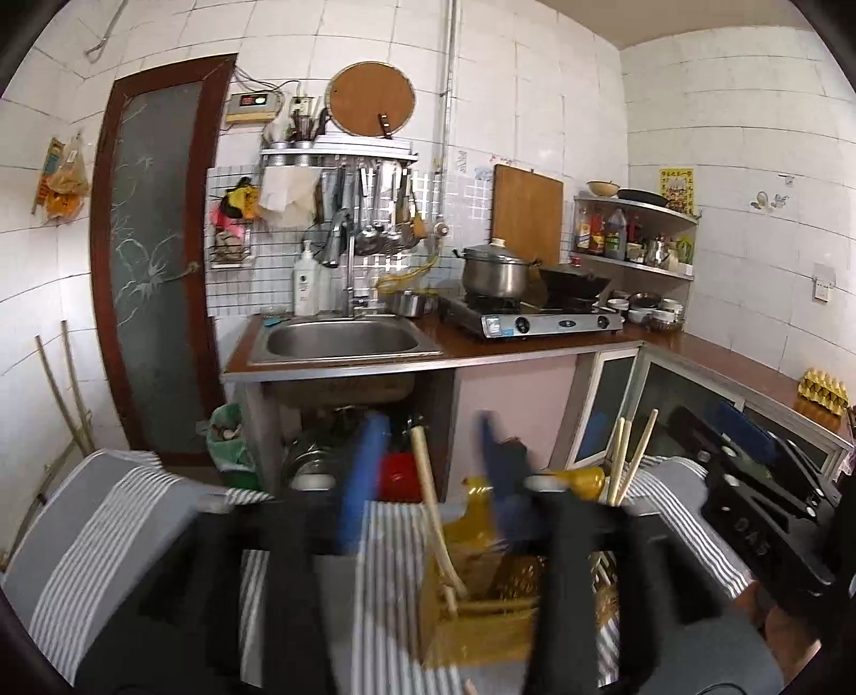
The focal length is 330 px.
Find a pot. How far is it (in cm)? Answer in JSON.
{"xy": [495, 271], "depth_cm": 107.8}
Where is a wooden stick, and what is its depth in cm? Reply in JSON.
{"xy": [652, 418], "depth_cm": 19.1}
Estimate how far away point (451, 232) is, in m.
1.377
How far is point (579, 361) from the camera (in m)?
1.180
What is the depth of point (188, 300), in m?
1.073
